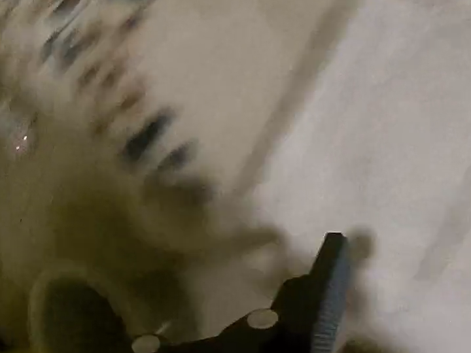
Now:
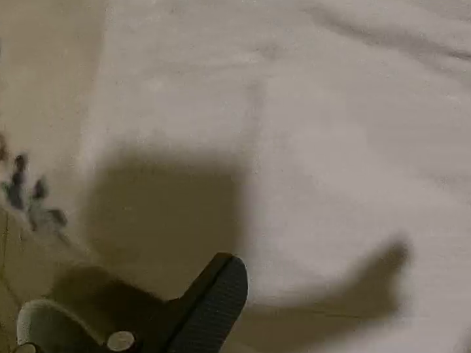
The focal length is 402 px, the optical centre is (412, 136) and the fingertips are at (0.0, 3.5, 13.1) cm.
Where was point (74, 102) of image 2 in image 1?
[258, 76]
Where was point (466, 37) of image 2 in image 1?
out of view
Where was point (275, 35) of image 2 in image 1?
out of view
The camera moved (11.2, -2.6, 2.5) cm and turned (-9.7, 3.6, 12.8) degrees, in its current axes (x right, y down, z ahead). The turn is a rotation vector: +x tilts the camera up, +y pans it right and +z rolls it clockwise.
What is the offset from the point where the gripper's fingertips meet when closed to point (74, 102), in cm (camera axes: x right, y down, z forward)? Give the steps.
In image 1: (258, 76)
Lens distortion: too large to triangulate
Estimated depth ≈ 17.7 cm
Right of the camera ≈ -20.4 cm
Down from the camera ≈ -2.0 cm
Offset = (right, down, depth) - fingertips = (-20.4, -2.0, 17.7) - (0.0, 3.5, 13.1) = (-20.4, -5.5, 4.6) cm
Between the fingers? no
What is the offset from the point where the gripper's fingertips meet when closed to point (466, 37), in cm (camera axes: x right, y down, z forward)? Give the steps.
In image 1: out of view, so can't triangulate
Estimated depth ≈ 20.9 cm
Right of the camera ≈ 2.9 cm
Down from the camera ≈ -5.3 cm
Offset = (right, down, depth) - fingertips = (2.9, -5.3, 20.9) - (0.0, 3.5, 13.1) = (2.9, -8.8, 7.8) cm
Between the fingers? no
